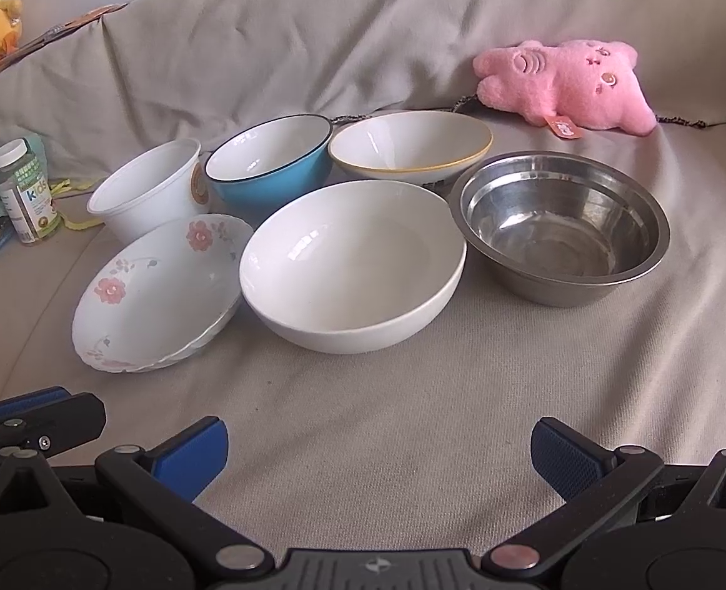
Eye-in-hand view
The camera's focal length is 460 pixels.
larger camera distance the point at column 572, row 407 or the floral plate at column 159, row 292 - the floral plate at column 159, row 292
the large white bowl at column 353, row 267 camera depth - 38.8 centimetres
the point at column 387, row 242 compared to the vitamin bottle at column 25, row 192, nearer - the point at column 387, row 242
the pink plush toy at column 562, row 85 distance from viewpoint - 51.1 centimetres
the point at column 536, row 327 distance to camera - 32.0 centimetres
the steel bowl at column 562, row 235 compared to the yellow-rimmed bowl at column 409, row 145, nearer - the steel bowl
